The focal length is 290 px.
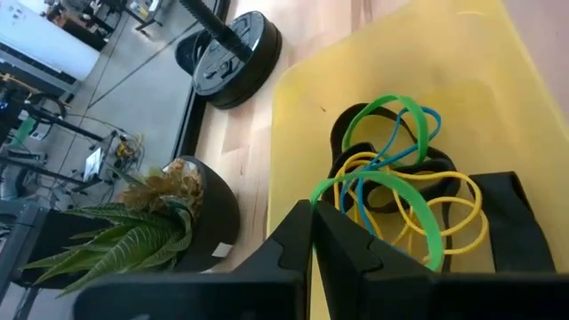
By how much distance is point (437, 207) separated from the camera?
15.1 centimetres

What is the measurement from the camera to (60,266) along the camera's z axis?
0.540ft

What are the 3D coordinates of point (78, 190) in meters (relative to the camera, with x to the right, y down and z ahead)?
(-2.145, 0.287, 2.934)

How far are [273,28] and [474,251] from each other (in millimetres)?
299

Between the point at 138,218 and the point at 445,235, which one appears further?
the point at 138,218

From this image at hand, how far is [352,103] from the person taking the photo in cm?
21.7

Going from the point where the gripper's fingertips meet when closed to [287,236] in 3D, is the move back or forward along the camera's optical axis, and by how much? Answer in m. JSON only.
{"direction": "back", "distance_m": 0.034}

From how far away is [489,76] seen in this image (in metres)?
0.176

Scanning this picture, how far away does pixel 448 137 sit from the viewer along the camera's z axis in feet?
0.578

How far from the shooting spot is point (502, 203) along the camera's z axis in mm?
130

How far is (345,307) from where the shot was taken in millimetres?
68

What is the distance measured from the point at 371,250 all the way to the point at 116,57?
5.345 m

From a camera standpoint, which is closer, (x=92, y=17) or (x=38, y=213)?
(x=38, y=213)

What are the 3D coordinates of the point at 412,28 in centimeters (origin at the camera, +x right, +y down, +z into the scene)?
(7.2, -7.7, 16.4)

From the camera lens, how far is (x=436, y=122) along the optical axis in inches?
7.22

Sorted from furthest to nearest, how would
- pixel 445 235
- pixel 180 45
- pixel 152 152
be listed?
pixel 152 152 > pixel 180 45 > pixel 445 235

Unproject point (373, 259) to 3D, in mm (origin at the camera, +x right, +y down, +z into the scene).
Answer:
(19, 21, 63)

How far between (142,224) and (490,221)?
196 millimetres

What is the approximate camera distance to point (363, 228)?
8.0 cm

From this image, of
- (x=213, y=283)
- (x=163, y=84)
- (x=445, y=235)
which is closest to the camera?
(x=213, y=283)

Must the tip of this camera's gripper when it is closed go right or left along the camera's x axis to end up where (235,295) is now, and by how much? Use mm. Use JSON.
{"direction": "left", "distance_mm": 16}

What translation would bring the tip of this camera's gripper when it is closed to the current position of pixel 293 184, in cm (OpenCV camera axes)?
(-0.6, -0.6, 6.8)

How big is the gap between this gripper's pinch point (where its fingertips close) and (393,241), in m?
0.072

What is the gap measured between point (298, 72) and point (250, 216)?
0.132 m

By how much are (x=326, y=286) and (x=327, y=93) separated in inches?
6.15

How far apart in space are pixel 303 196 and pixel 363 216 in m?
0.038

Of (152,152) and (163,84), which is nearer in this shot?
(152,152)
